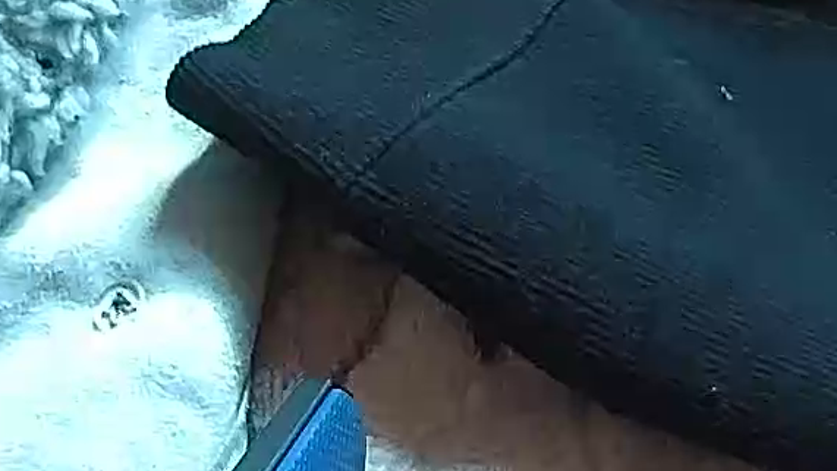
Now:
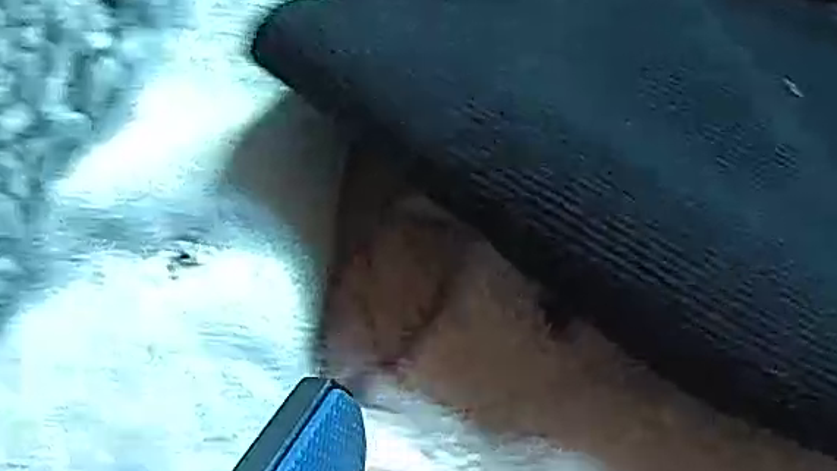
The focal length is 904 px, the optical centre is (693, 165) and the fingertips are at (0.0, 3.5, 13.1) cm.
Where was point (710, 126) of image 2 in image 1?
[649, 143]
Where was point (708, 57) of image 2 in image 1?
[646, 73]
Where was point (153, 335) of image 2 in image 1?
[94, 379]
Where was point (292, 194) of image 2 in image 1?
[222, 238]
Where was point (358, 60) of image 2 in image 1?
[281, 102]
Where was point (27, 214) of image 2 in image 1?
out of view
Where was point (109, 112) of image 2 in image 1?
[51, 169]
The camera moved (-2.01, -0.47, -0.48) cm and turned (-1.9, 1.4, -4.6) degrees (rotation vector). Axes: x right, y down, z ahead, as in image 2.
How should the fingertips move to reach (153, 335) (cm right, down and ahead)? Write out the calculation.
Same point in image 1: (94, 379)
Lens distortion: too large to triangulate
Estimated depth ≈ 14.2 cm
Right of the camera ≈ -9.9 cm
Down from the camera ≈ 3.1 cm
From the fingertips = (right, down, depth) - fingertips = (-9.9, 3.1, 14.2) - (0.0, 3.5, 13.1) = (-9.9, -0.4, 1.1) cm
Between the fingers? no
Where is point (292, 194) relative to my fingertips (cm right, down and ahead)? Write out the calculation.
Same point in image 1: (222, 238)
Lens distortion: too large to triangulate
Estimated depth ≈ 17.2 cm
Right of the camera ≈ -8.2 cm
Down from the camera ≈ 0.6 cm
From the fingertips = (right, down, depth) - fingertips = (-8.2, 0.6, 17.2) - (0.0, 3.5, 13.1) = (-8.2, -2.9, 4.1) cm
Between the fingers? no
